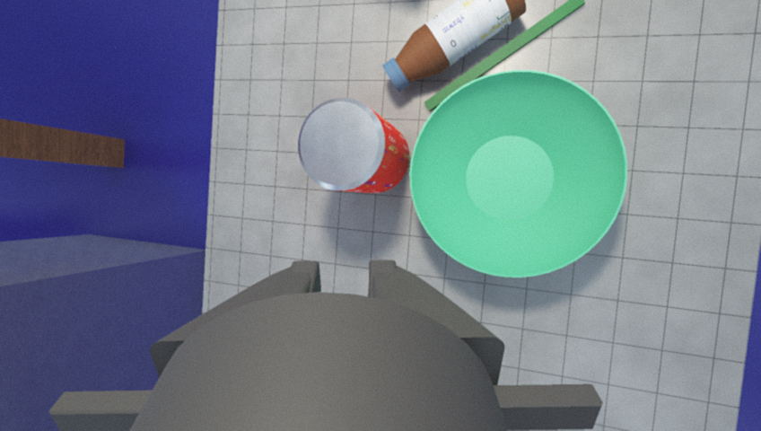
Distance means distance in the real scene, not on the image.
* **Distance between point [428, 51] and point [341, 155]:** 5.2 in
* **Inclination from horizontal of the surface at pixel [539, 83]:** 59°
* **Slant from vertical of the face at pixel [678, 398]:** 90°
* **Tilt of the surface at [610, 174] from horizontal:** 56°
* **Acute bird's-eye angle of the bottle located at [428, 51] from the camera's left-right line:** 32°
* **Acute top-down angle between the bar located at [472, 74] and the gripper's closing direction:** 32°
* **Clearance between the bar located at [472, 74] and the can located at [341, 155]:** 1.4 in
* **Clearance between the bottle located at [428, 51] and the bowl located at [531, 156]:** 1.6 in
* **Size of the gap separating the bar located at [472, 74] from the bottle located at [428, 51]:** 0.6 in
